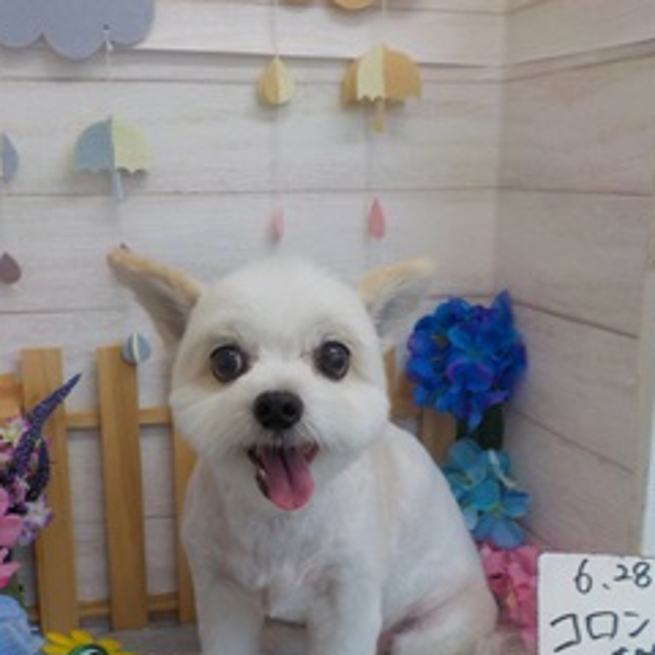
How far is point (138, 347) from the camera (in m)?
0.859
